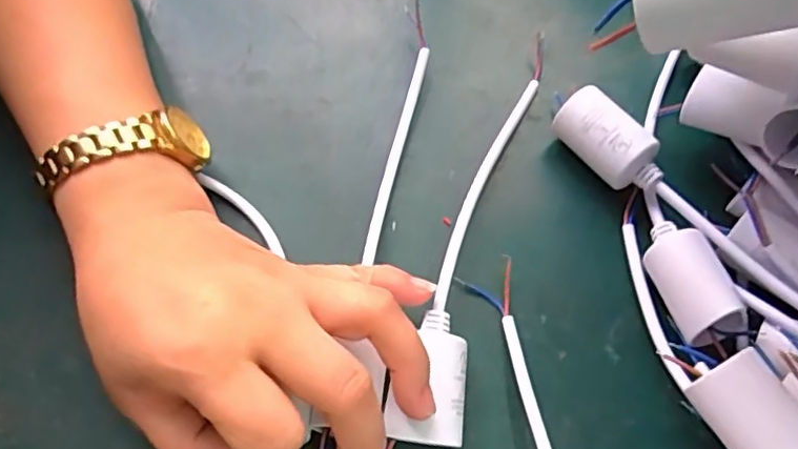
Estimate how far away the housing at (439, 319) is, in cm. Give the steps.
Edges: (539, 35), (451, 448)
True size: about 19.2 cm
Apparent size = sqrt((539 - 451)^2 + (448 - 35)^2) = 422 px
Focal length: about 650 px
Depth = focal length * true size / apparent size = 650 * 19.2 / 422 = 29.6 cm
